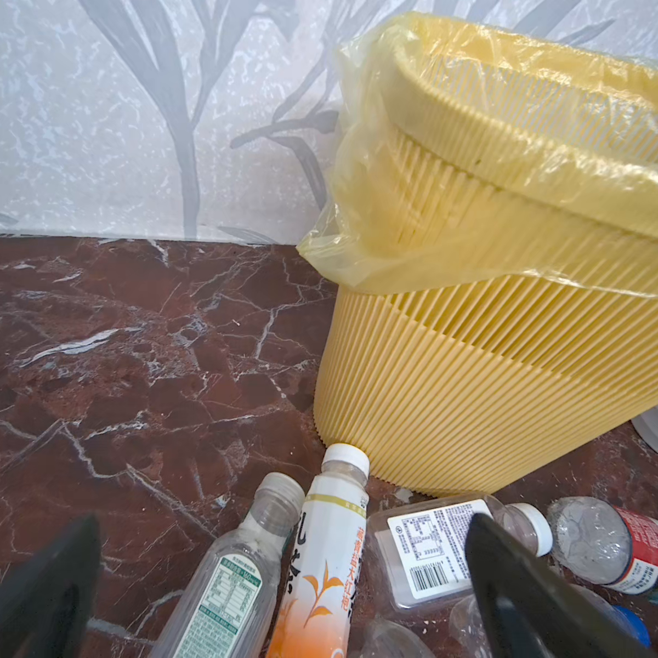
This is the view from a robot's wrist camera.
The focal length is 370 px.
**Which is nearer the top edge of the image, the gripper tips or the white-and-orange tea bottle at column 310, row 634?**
the gripper tips

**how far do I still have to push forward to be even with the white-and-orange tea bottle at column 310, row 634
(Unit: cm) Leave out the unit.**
6.5

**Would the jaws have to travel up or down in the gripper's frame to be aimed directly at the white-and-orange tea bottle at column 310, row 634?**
down

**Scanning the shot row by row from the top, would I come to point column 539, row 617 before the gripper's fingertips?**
no

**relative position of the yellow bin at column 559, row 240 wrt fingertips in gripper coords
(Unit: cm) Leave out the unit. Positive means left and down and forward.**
[-11.5, -5.0, 8.7]

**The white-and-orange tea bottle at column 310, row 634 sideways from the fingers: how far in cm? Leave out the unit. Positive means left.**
-2.0

